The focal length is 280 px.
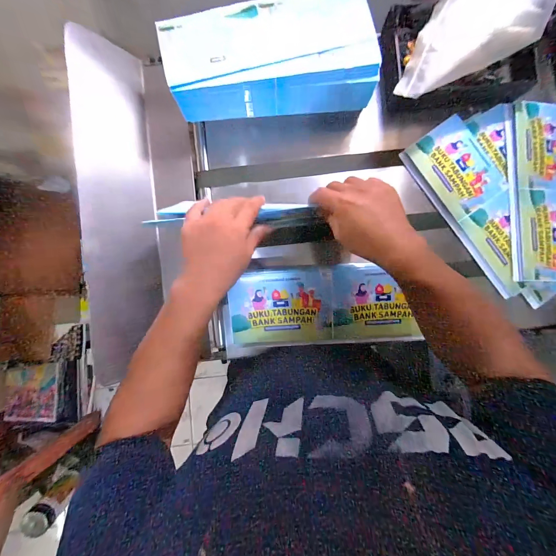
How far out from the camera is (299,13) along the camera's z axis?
1.303 ft

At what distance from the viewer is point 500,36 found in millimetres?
368

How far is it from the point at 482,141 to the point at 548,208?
153 millimetres

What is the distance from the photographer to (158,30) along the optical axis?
1.312ft

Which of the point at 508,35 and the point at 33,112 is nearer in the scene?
the point at 508,35

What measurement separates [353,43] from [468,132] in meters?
0.247

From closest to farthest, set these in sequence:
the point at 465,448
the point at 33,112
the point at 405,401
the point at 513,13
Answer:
the point at 465,448
the point at 405,401
the point at 513,13
the point at 33,112

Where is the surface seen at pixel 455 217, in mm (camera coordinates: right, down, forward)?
(304, -105, 467)

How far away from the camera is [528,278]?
44.7cm

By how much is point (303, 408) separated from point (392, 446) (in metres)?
0.088

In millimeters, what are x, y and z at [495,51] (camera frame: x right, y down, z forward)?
(319, -331, 388)

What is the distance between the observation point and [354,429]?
24.7cm

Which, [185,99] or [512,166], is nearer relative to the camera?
[185,99]

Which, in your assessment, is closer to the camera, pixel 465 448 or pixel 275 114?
pixel 465 448

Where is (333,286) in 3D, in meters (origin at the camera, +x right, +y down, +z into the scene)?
(0.084, 0.012, 0.412)

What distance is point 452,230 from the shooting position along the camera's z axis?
47.2 centimetres

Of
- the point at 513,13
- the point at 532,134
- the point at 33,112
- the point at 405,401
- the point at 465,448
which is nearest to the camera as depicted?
the point at 465,448

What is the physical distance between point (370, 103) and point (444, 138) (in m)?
0.145

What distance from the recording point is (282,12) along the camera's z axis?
399 mm

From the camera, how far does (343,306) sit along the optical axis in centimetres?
41.8

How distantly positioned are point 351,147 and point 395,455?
532 millimetres

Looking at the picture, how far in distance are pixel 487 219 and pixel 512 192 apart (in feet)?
0.192

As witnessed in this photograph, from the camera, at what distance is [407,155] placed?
468 millimetres
